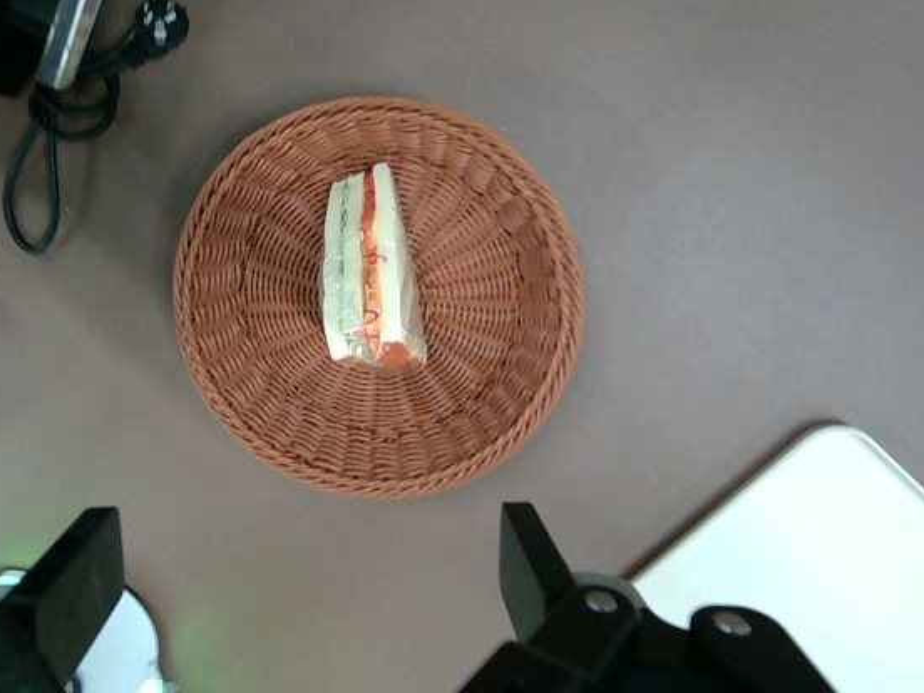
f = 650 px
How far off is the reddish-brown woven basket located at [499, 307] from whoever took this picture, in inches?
19.5 inches
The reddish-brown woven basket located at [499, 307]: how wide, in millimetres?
293 millimetres
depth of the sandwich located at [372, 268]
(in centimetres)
41.5 centimetres
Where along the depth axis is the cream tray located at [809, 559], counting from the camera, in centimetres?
52.6 centimetres
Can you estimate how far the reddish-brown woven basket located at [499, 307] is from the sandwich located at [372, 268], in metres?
0.126 metres
